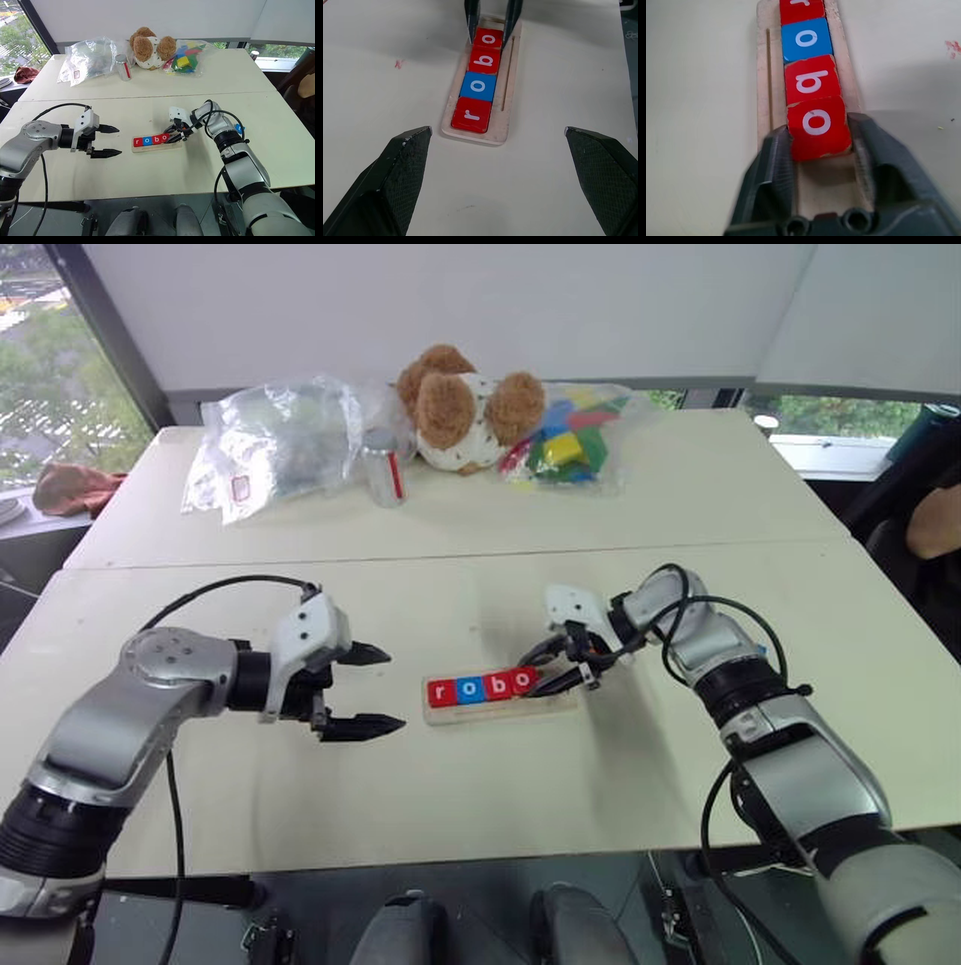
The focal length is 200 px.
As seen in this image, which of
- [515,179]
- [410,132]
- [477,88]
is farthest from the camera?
[477,88]

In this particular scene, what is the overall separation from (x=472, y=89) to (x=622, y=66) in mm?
180

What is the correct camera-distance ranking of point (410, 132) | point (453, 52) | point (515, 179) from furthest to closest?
point (453, 52) > point (515, 179) > point (410, 132)

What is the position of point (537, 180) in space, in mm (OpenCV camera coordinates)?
(46, 50, 157)

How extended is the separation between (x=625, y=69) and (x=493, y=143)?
18.3 cm

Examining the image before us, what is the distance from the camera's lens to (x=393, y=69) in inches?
7.56

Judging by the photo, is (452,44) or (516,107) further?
(452,44)

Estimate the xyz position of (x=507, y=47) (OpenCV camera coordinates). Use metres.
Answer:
(0.030, -0.080, 0.218)

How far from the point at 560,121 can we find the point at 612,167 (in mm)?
123

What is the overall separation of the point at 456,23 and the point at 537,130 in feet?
0.52

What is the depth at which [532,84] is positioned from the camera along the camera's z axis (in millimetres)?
202

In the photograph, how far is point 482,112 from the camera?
17.2 centimetres

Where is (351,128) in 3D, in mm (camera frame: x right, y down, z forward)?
(-108, 8, 160)

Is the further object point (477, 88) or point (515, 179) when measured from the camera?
point (477, 88)

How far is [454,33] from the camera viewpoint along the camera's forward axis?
22.4 cm

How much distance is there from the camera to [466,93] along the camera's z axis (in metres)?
0.18

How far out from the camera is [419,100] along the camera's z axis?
179 millimetres

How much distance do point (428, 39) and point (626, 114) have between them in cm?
22.2

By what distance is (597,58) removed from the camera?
8.91 inches

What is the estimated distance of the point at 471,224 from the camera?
139 millimetres

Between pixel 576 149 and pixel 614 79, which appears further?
pixel 614 79

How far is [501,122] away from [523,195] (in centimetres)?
6.3

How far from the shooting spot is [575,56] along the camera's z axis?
0.23 metres
